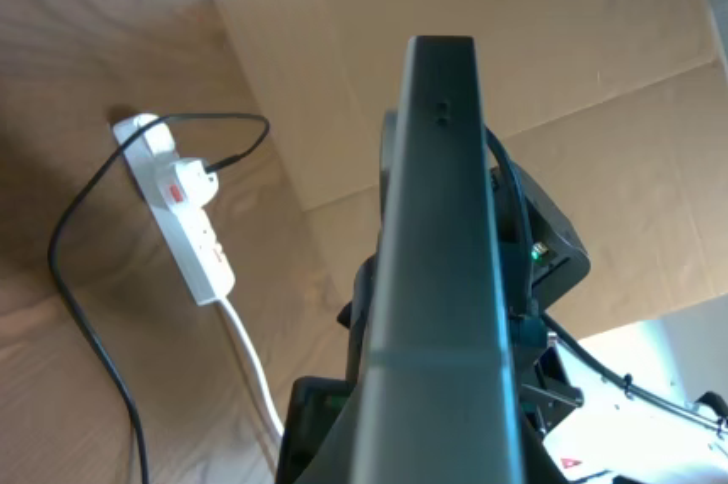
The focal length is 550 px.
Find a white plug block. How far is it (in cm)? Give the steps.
Position in the image: (163, 173)
Edges: (150, 128), (231, 290)
Size in the image = √((231 − 150)² + (290 − 128)²) = 181 px
Physical size ≈ 19.0 cm
Distance from the camera = focal length × physical size ÷ size in the image = 550 × 19.0 ÷ 181 = 57.7 cm
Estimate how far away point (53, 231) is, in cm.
42.3
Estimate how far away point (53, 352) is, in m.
0.385
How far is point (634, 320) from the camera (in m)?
1.006
